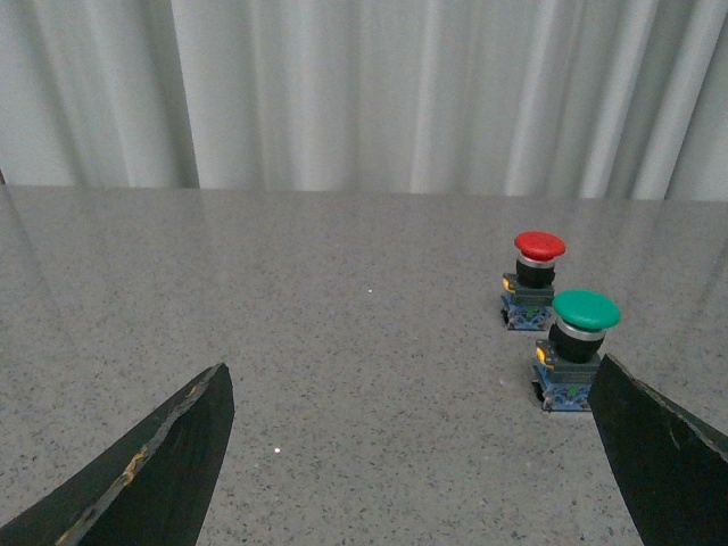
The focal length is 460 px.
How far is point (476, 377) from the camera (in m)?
0.324
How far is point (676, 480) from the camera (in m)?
0.076
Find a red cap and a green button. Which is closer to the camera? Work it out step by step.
Red cap: at (537, 245), depth ~ 34.5 cm
Green button: at (587, 309), depth ~ 26.5 cm
Comparison: 26.5 < 34.5
Closer to the camera: green button
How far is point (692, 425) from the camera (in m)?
0.077
